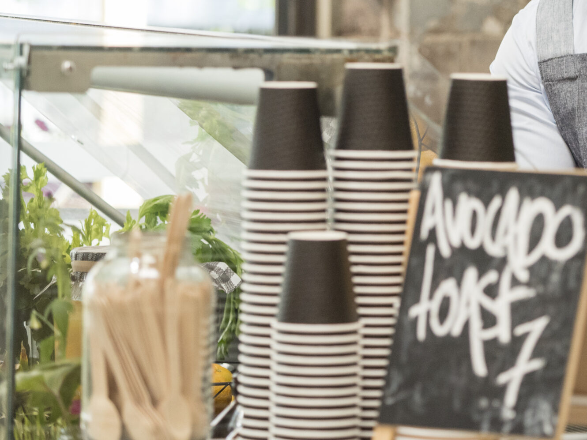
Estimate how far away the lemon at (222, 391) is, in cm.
348.3
